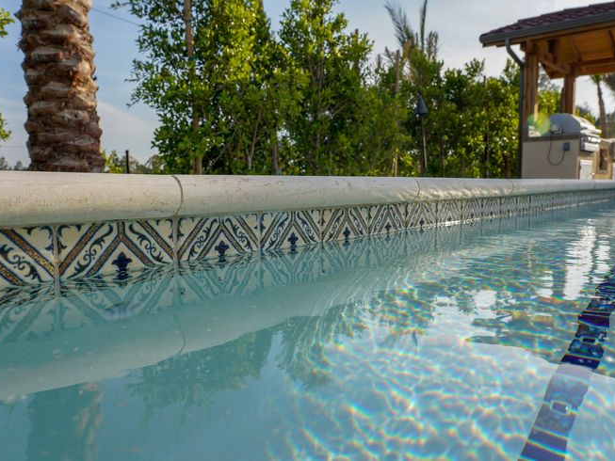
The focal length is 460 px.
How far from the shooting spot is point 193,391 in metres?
1.08

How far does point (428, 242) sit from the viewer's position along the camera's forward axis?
3.60 meters

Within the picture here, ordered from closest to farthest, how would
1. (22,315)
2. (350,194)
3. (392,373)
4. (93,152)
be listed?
(392,373) < (22,315) < (350,194) < (93,152)

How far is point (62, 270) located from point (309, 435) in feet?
5.18

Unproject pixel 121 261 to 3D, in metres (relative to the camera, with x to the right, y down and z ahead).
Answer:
(-0.91, 0.15, 2.20)

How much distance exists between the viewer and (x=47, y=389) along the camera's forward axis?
3.53 feet

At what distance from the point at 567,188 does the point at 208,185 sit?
6.51 meters

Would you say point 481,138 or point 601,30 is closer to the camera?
point 601,30

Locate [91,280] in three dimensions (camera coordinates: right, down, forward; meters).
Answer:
(-0.98, 0.23, 2.05)

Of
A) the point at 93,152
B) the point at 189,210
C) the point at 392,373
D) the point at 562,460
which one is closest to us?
the point at 562,460

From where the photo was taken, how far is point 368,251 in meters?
3.12

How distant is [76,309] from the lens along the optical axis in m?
1.69

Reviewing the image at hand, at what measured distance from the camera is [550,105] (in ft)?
45.3

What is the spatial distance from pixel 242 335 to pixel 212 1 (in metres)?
5.31

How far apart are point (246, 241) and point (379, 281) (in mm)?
891

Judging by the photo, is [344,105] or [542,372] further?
[344,105]

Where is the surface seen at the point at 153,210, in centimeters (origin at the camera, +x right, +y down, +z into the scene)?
(-72, -10, 212)

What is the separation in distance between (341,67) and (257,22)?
1.49 metres

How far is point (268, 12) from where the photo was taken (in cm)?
697

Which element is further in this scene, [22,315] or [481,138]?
[481,138]

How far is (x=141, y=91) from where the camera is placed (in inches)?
222

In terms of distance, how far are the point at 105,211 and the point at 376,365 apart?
135 centimetres

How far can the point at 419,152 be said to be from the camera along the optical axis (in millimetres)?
12122
